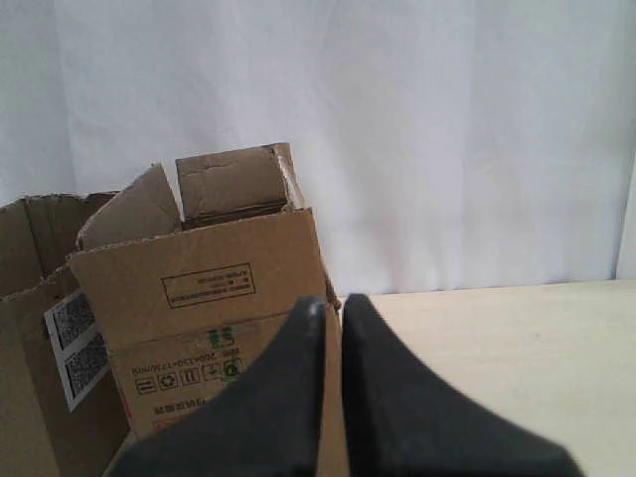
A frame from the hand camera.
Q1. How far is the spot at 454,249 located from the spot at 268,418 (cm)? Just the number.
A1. 64.9

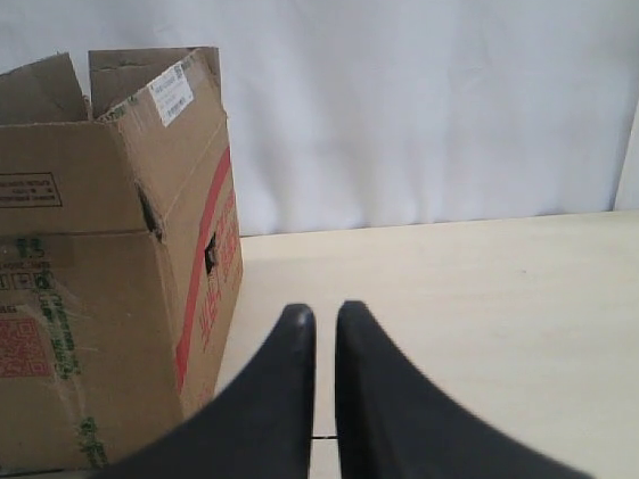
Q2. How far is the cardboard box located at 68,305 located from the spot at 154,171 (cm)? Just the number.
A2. 9.3

